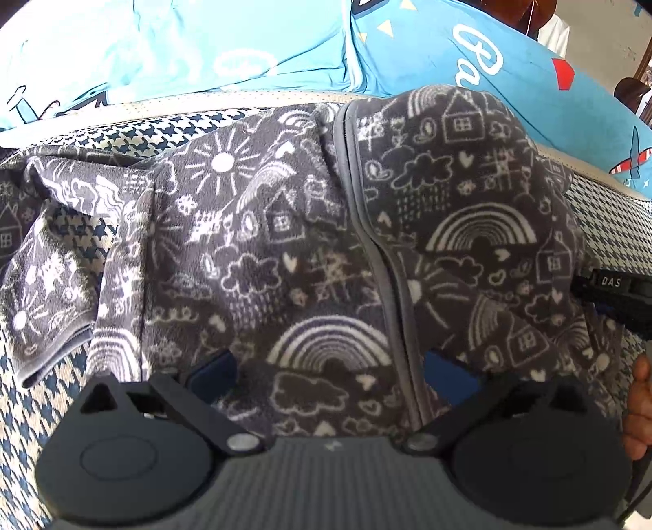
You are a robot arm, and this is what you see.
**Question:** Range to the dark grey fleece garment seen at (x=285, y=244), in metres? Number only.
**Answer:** 0.174

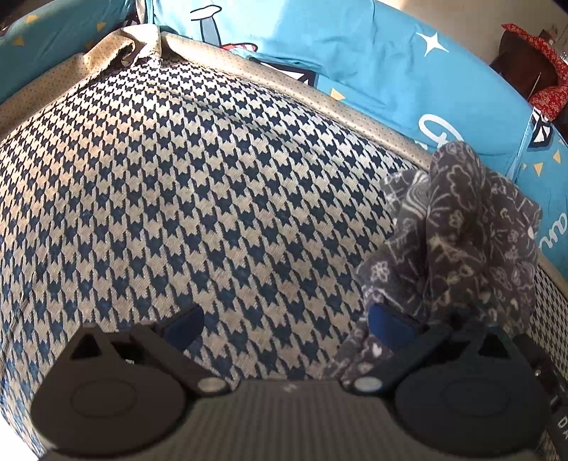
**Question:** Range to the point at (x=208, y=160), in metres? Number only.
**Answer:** 0.241

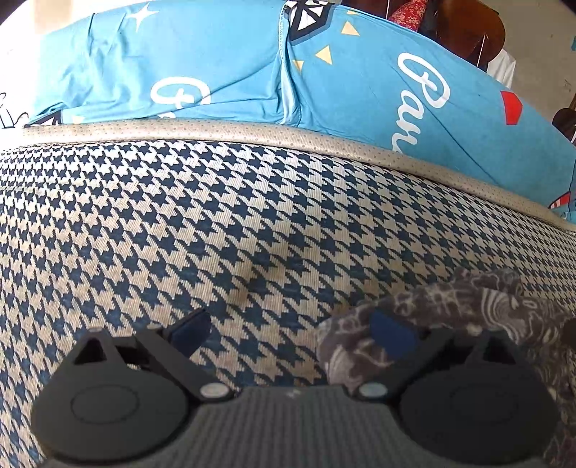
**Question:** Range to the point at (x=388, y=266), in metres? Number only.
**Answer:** 0.222

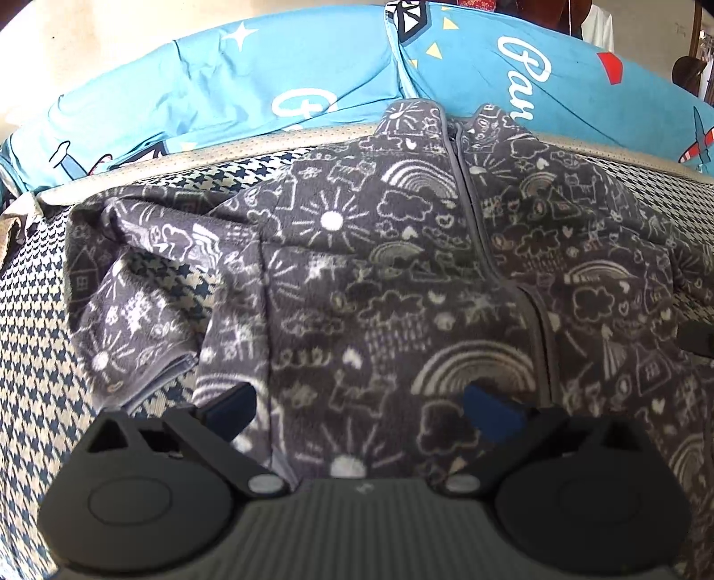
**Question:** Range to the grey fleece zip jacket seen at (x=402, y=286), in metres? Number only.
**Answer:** 0.200

